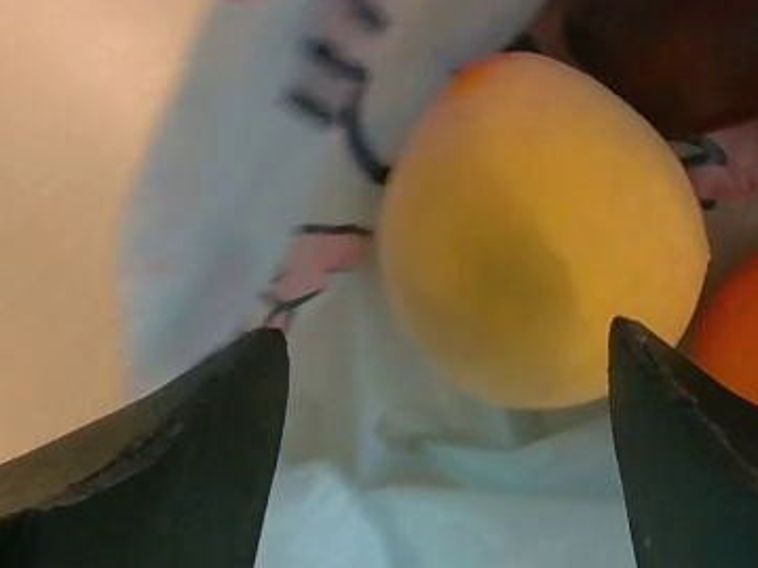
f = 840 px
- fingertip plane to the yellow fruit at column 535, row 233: 3.0 cm
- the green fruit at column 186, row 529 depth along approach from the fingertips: No green fruit in this image
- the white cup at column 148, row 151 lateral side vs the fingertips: No white cup in this image
